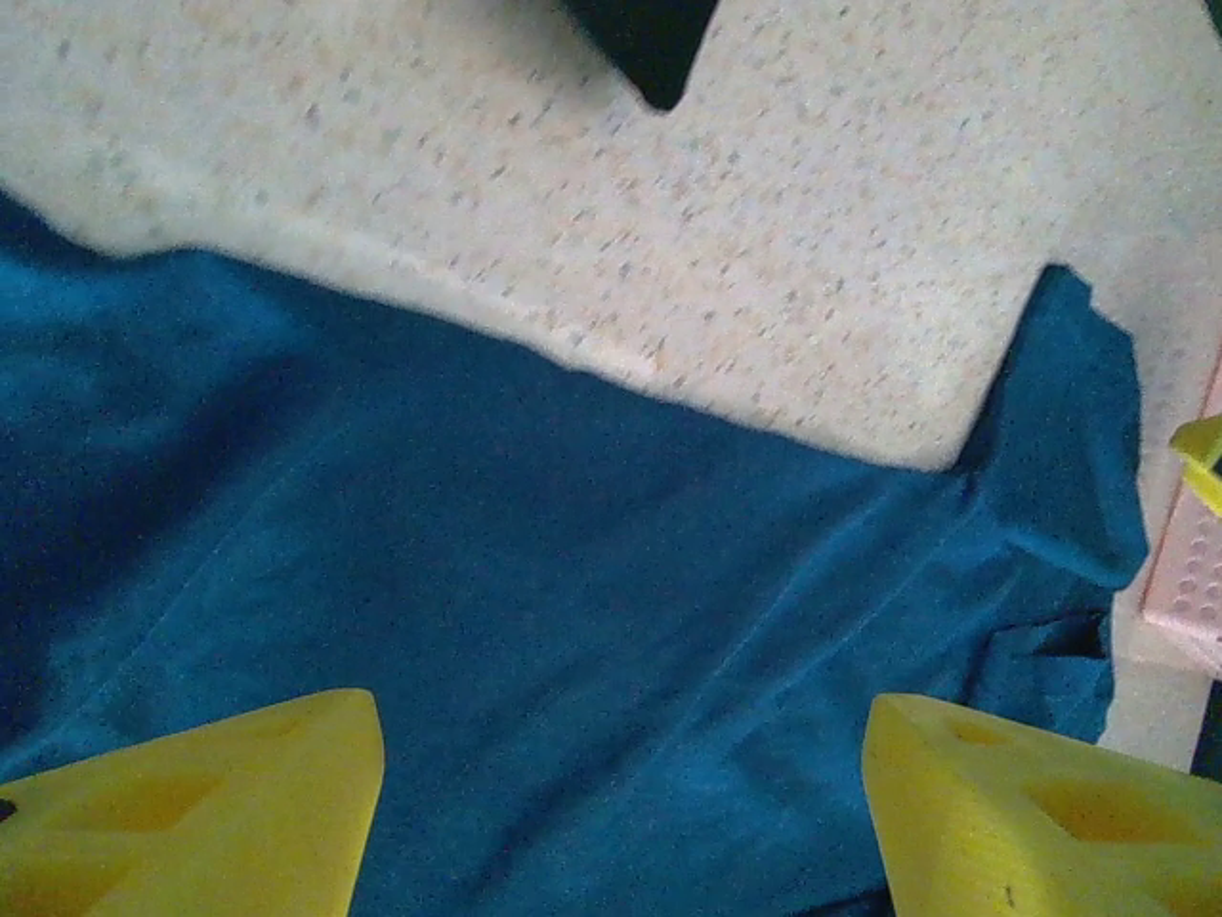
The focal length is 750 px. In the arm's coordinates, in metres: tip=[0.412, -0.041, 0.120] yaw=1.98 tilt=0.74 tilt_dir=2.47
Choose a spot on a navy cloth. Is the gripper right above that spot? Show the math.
Navy cloth: at (625, 612)
Where the gripper would land: (349, 555)
Error right in the image ~ 0.082 m
Error up in the image ~ -0.032 m
Image right, in the arm's axes = (cos(yaw), sin(yaw)) = (cos(1.98), sin(1.98)) = (-0.398, 0.917)
Image up, in the arm's axes = (-sin(yaw), cos(yaw)) = (-0.917, -0.398)
Move = error right * image right + error up * image up = 0.082 * (-0.398, 0.917) + (-0.032) * (-0.917, -0.398) = (-0.003, 0.088) m
Target = tip + move = (0.412, -0.041) + (-0.003, 0.088) = (0.409, 0.047) m
Distance to move = sqrt((-0.003)**2 + 0.088**2) = 0.088 m
Lined up (within 0.02 m)? 0.088 >= 0.02, so no
